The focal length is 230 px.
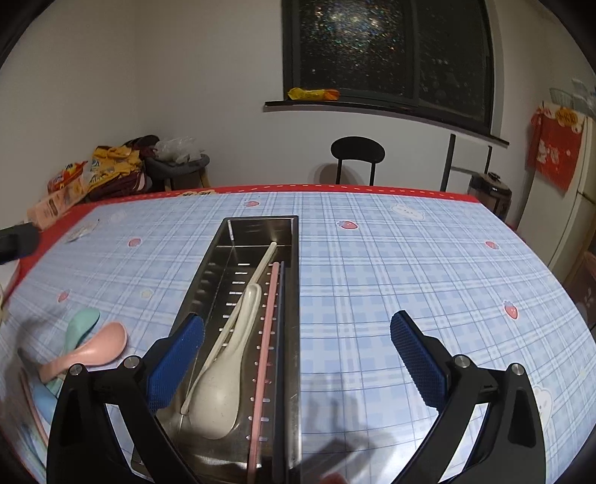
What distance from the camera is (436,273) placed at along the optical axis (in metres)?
0.251

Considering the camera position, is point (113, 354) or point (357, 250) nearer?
point (113, 354)

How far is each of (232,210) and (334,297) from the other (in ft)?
0.846

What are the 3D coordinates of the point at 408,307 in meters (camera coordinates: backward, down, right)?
(-0.211, 0.067, 0.113)

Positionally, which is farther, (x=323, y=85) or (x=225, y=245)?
(x=323, y=85)

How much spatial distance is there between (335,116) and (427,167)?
2.000ft

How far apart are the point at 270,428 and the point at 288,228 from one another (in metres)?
0.225

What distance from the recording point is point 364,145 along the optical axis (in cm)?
92.3

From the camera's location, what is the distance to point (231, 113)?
1.023m

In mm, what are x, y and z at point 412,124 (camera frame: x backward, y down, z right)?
(-1025, -636, 620)

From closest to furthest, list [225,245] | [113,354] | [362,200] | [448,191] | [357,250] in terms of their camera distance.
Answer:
[113,354], [225,245], [357,250], [362,200], [448,191]

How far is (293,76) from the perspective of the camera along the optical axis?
3.258 ft

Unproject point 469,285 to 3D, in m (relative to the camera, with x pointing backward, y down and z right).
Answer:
(-0.228, 0.053, 0.215)

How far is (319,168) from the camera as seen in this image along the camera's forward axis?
118.8 centimetres

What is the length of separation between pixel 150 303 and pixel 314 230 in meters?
0.241

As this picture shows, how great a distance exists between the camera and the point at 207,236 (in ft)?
1.075

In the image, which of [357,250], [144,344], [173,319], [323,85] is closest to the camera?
[144,344]

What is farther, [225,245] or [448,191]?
[448,191]

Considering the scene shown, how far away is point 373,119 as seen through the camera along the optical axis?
1031 millimetres

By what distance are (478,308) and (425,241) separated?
5.49 inches

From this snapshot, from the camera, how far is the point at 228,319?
204mm

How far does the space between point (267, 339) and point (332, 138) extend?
111.9 centimetres

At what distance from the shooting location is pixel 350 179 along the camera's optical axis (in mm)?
1179
